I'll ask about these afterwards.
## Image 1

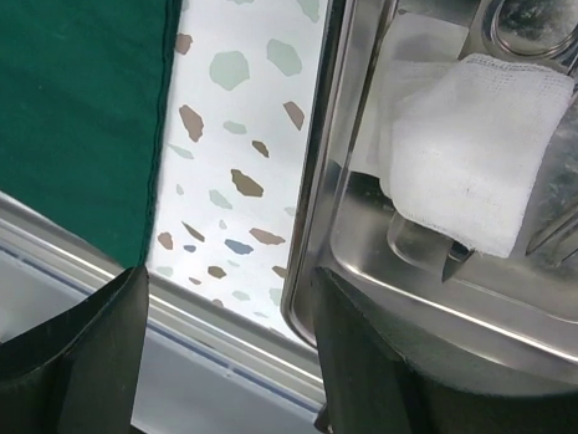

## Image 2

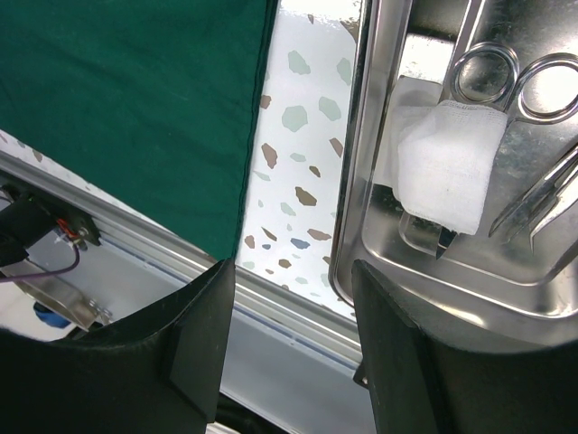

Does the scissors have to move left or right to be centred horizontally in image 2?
left
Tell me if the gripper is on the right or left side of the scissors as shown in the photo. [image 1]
left
